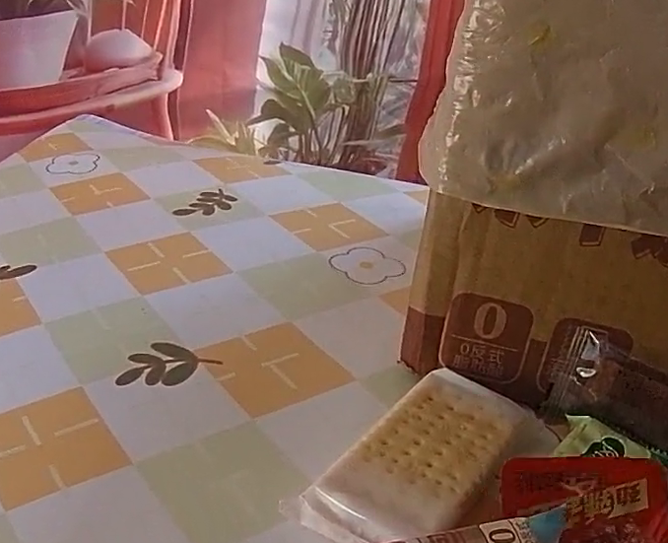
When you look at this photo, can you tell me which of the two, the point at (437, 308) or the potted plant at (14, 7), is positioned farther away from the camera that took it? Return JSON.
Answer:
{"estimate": "potted plant at (14, 7)"}
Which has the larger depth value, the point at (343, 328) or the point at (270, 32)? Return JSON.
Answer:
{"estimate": "point at (270, 32)"}
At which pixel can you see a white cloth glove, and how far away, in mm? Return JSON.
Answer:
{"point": null, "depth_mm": null}
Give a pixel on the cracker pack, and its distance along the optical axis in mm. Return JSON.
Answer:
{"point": [416, 448], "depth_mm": 260}
